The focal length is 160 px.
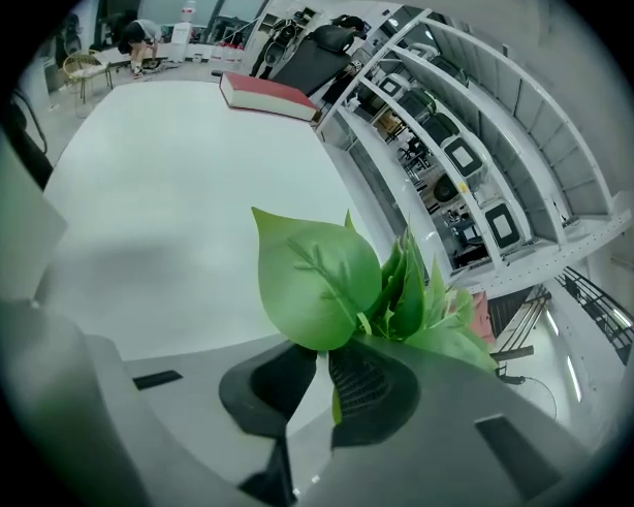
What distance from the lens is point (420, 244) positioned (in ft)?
3.144

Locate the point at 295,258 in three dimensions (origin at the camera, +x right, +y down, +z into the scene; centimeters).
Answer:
(-1.1, 0.3, 7.9)

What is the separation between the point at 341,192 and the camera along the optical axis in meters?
0.356

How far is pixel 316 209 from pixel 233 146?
0.203m

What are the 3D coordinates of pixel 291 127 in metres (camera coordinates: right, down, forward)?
(-0.073, -0.350, 0.361)

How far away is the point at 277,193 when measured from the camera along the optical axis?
25.7cm

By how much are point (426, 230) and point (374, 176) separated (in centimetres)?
106.1

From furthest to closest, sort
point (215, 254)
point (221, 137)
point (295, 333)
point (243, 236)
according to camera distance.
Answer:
point (221, 137) → point (243, 236) → point (215, 254) → point (295, 333)

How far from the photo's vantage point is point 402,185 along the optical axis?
1.183 m

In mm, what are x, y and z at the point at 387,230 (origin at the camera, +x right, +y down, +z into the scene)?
(800, -257, 1656)

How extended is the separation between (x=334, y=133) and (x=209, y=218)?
2118 mm

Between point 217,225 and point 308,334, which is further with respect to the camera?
point 217,225

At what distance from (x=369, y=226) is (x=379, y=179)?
0.764 meters

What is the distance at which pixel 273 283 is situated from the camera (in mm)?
78

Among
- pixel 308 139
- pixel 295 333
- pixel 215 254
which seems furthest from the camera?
pixel 308 139

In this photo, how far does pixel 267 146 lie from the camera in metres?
0.287

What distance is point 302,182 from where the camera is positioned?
0.988 ft

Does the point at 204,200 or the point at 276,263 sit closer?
the point at 276,263

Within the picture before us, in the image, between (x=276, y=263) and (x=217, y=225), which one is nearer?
(x=276, y=263)

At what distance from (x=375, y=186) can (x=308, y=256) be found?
2.069m

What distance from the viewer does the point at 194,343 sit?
12.5cm

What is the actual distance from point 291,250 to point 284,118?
1.602ft

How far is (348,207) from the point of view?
13.87 inches
